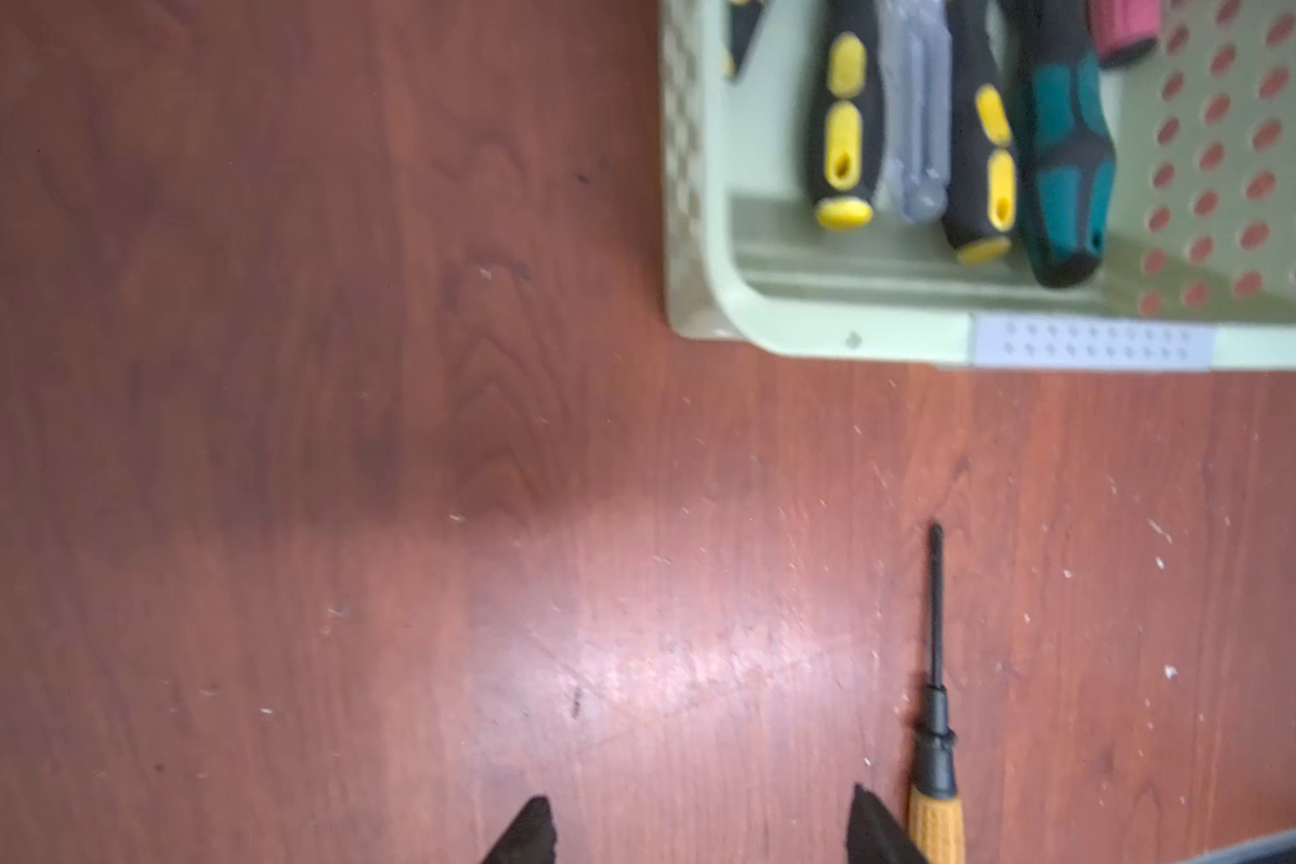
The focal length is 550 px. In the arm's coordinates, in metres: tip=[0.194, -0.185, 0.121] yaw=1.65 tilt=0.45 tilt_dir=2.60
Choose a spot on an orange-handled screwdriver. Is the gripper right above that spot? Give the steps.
Orange-handled screwdriver: at (936, 745)
Spot straight below the gripper: (628, 607)
Gap right in the image ~ 0.126 m
Gap up in the image ~ -0.061 m
Image right, in the arm's axes = (cos(yaw), sin(yaw)) = (cos(1.65), sin(1.65)) = (-0.079, 0.997)
Image up, in the arm's axes = (-sin(yaw), cos(yaw)) = (-0.997, -0.079)
Move = gap right * image right + gap up * image up = 0.126 * (-0.079, 0.997) + (-0.061) * (-0.997, -0.079) = (0.051, 0.130) m
Goal = tip + move = (0.194, -0.185) + (0.051, 0.130) = (0.245, -0.055) m
Distance to move = sqrt(0.051**2 + 0.130**2) = 0.140 m
Lined up (within 0.02 m)? 0.140 >= 0.02, so no
